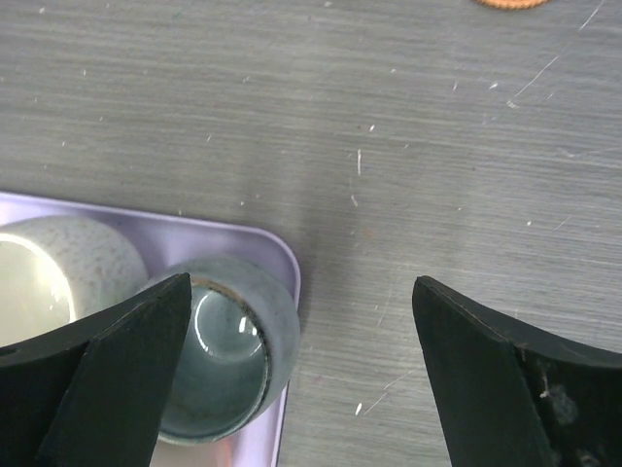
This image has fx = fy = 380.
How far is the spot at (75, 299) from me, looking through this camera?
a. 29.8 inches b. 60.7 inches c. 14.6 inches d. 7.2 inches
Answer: d.
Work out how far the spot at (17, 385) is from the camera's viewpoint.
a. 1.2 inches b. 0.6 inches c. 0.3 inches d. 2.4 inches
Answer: d.
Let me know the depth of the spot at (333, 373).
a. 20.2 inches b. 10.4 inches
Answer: b.
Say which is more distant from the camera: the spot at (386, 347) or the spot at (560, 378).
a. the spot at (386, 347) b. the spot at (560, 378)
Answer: a.
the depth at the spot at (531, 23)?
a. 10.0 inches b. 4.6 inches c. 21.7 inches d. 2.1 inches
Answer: a.
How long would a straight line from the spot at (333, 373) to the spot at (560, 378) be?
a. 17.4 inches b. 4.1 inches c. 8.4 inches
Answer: c.
